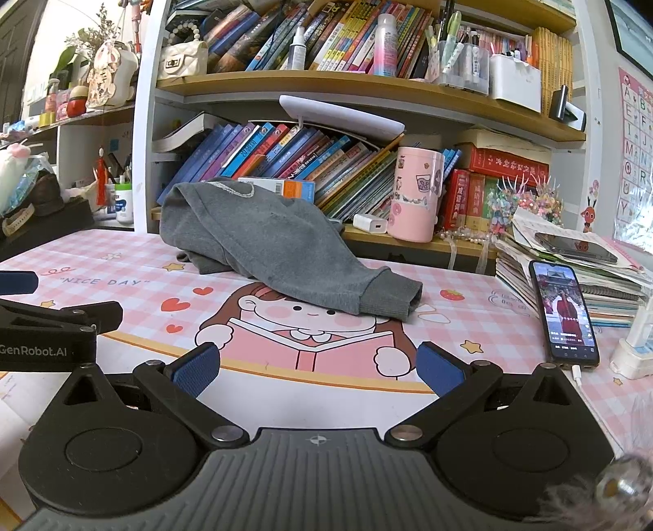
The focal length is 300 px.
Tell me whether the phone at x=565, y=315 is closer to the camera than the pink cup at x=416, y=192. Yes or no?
yes
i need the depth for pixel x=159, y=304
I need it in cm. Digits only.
31
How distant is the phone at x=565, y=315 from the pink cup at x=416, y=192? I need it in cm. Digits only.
31
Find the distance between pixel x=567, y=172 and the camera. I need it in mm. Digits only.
473
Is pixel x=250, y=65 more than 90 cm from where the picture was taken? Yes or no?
no
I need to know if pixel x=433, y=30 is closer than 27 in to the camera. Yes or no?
yes
